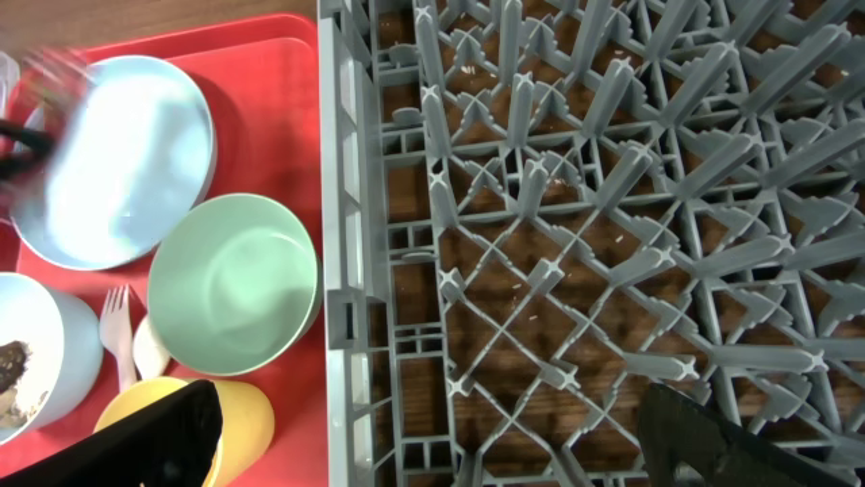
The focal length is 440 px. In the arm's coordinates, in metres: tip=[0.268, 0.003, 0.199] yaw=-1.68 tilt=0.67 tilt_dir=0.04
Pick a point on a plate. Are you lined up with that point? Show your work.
Plate: at (125, 183)
Spot straight below the gripper: (464, 365)
Gap right in the picture ≈ -0.282 m
Gap up in the picture ≈ 0.144 m
Picture right, in the arm's axes = (cos(yaw), sin(yaw)) = (cos(-1.68), sin(-1.68)) = (-0.109, -0.994)
Picture up, in the arm's axes = (-sin(yaw), cos(yaw)) = (0.994, -0.109)
Move = gap right × picture right + gap up × picture up = -0.282 × (-0.109, -0.994) + 0.144 × (0.994, -0.109) = (0.174, 0.265) m
Target = tip + move = (0.268, 0.003) + (0.174, 0.265) = (0.442, 0.268) m
Distance to move = √(0.174² + 0.265²) = 0.317 m
Lined up (within 0.02 m)? 0.317 ≥ 0.02, so no
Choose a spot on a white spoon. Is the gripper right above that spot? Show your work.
White spoon: at (152, 357)
Spot straight below the gripper: (464, 365)
Gap right in the picture ≈ -0.229 m
Gap up in the picture ≈ 0.003 m
Picture right, in the arm's axes = (cos(yaw), sin(yaw)) = (cos(-1.68), sin(-1.68)) = (-0.109, -0.994)
Picture up, in the arm's axes = (-sin(yaw), cos(yaw)) = (0.994, -0.109)
Move = gap right × picture right + gap up × picture up = -0.229 × (-0.109, -0.994) + 0.003 × (0.994, -0.109) = (0.028, 0.227) m
Target = tip + move = (0.268, 0.003) + (0.028, 0.227) = (0.296, 0.230) m
Distance to move = √(0.028² + 0.227²) = 0.229 m
Lined up (within 0.02 m)? 0.229 ≥ 0.02, so no
